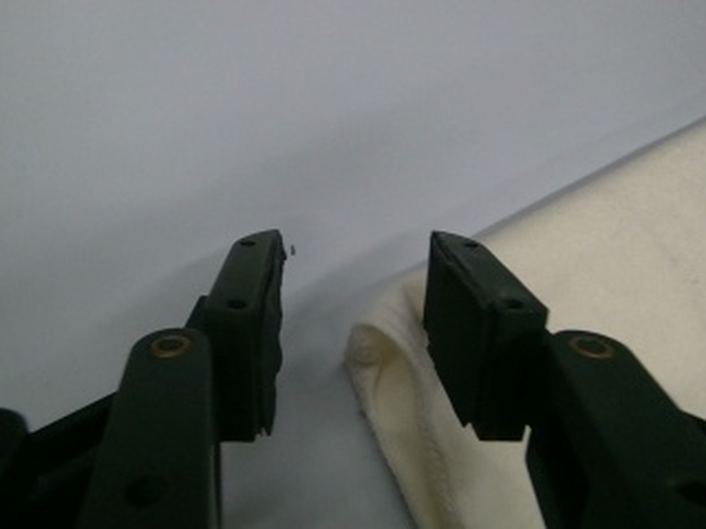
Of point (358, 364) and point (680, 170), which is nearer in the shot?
point (358, 364)

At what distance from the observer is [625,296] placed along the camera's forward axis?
0.425 ft

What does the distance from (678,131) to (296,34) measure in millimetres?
122

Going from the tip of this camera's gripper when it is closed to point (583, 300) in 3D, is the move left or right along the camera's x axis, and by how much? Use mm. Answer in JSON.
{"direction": "right", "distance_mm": 56}

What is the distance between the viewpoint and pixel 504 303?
0.248 ft

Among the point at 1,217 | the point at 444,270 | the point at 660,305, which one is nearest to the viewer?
the point at 444,270

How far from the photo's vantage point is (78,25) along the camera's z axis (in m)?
0.13

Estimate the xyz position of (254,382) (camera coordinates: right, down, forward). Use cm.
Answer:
(-1.6, 1.9, 7.4)

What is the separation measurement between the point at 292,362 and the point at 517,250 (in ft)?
0.21

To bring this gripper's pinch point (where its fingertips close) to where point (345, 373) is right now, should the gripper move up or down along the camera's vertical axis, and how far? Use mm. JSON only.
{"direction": "down", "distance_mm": 19}

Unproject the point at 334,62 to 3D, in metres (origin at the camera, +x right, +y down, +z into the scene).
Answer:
(-0.006, -0.060, 0.142)

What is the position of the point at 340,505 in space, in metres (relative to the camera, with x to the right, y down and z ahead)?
(-0.003, 0.051, 0.101)

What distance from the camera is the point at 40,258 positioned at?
108 mm

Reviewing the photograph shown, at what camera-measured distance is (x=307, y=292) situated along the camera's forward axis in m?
0.12

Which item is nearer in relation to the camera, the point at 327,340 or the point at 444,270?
the point at 444,270

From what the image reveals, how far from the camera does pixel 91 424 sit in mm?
63

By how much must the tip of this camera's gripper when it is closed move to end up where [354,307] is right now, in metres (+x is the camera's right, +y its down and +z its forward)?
(-0.003, 0.004, 0.004)

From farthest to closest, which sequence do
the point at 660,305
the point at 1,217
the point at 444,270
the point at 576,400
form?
1. the point at 660,305
2. the point at 1,217
3. the point at 444,270
4. the point at 576,400

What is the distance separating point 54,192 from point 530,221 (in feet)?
0.41

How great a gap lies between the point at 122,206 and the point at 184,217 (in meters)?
0.02

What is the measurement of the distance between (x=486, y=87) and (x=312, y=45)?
5.4 centimetres

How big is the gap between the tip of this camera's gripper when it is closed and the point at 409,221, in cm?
2.6

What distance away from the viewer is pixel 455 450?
0.09 meters

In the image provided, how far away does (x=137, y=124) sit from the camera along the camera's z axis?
12.5 centimetres

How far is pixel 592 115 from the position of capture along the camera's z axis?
0.15 meters

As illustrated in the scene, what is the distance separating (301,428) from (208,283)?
0.04m
